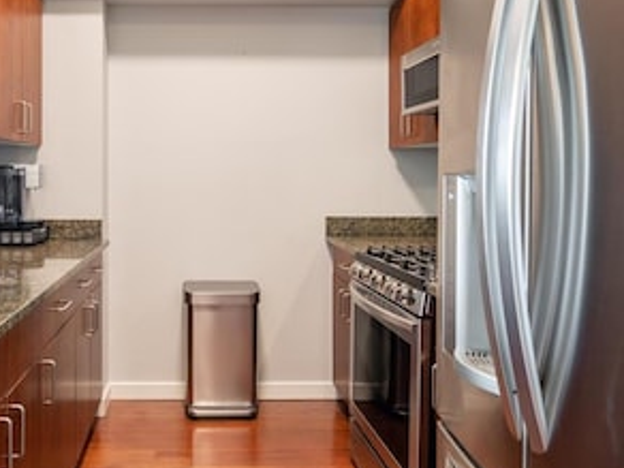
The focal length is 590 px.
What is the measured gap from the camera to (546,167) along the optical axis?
3.15ft

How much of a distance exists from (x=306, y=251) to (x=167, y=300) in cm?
87

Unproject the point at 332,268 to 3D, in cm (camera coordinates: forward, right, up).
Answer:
(358, 9, -18)

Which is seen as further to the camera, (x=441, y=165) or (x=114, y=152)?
(x=114, y=152)

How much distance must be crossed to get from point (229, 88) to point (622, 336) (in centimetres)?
284

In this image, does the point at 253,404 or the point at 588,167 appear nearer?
the point at 588,167

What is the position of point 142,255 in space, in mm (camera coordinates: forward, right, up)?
(3393, -1007, -123)

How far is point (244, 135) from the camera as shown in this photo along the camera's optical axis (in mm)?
3444

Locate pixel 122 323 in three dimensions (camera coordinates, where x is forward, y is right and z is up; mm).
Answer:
(3398, -1117, -521)

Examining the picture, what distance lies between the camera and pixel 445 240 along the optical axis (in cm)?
139

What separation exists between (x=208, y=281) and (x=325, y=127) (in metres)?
1.14

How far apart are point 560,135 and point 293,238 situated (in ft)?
8.80

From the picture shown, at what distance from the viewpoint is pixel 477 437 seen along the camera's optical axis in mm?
1294

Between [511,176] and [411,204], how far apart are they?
2.83 meters

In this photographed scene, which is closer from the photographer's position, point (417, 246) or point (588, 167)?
point (588, 167)

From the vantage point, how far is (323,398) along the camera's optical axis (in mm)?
3662

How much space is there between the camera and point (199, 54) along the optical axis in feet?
10.9

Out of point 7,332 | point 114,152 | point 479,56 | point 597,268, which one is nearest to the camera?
point 597,268

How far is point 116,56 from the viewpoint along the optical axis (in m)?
3.23

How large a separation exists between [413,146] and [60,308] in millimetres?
1997

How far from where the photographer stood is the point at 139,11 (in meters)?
3.22

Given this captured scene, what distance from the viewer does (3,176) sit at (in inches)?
109

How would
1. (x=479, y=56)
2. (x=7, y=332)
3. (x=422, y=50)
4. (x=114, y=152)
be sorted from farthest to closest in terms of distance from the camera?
1. (x=114, y=152)
2. (x=422, y=50)
3. (x=7, y=332)
4. (x=479, y=56)
